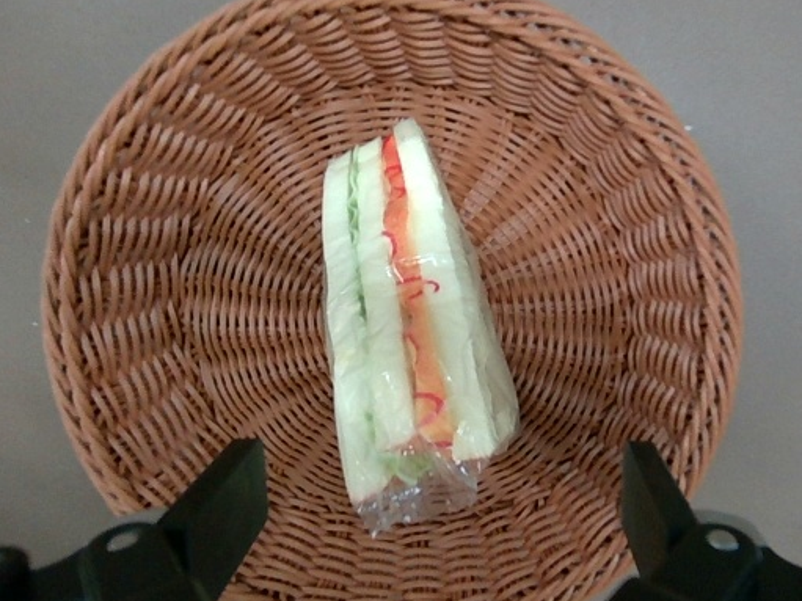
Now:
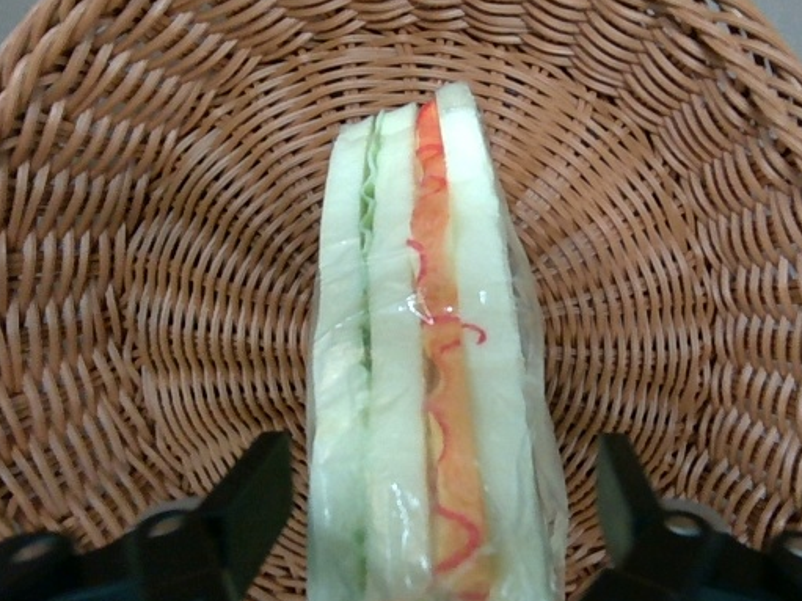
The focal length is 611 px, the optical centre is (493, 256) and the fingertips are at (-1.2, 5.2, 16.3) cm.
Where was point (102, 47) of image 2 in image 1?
[154, 126]
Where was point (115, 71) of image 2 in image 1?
[164, 141]
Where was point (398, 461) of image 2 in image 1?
[389, 368]
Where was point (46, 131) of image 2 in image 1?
[120, 190]
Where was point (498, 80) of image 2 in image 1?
[440, 112]
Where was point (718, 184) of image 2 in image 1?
[608, 168]
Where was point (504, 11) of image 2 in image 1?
[437, 63]
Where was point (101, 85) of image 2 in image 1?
[155, 152]
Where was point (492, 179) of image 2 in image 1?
[436, 184]
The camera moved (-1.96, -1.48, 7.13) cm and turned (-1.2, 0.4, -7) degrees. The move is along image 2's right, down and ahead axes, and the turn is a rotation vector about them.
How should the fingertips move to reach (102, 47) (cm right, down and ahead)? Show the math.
In image 1: (154, 126)
Lens distortion: small
Corrected for the turn = (154, 126) rotated by (1.2, -0.4, 7) degrees = (166, 71)
Disparity in x = 166 - 102 = 64 px
Pixels from centre = 166 - 493 = -327 px
Depth = (focal length × move right - pixels from centre × move ahead) / disparity = (611 × (-1.96) - (-327) × 7.13) / 64 = (-1197.56 - (-2331.51)) / 64 = 1133.95 / 64 = 17.7 cm
Right of the camera ≈ -11.5 cm
Down from the camera ≈ -6.1 cm
From the fingertips = (right, down, depth) - fingertips = (-11.5, -6.1, 17.7) - (-1.2, 5.2, 16.3) = (-10.3, -11.3, 1.4) cm
Between the fingers? no
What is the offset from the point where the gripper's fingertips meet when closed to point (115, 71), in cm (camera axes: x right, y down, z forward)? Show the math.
In image 1: (164, 141)
Lens distortion: small
Corrected for the turn = (164, 141) rotated by (1.2, -0.4, 7) degrees = (174, 87)
Disparity in x = 174 - 115 = 59 px
Pixels from centre = 174 - 493 = -319 px
Depth = (focal length × move right - pixels from centre × move ahead) / disparity = (611 × (-1.96) - (-319) × 7.13) / 59 = (-1197.56 - (-2274.47)) / 59 = 1076.91 / 59 = 18.3 cm
Right of the camera = (x - centre x) × depth / focal length = (115 - 493) × 18.3 / 611 = -11.3 cm
Down from the camera = (y - centre y) × depth / focal length = (71 - 256) × 18.3 / 611 = -5.5 cm
From the fingertips = (right, down, depth) - fingertips = (-11.3, -5.5, 18.3) - (-1.2, 5.2, 16.3) = (-10.1, -10.7, 2.0) cm
Between the fingers? no
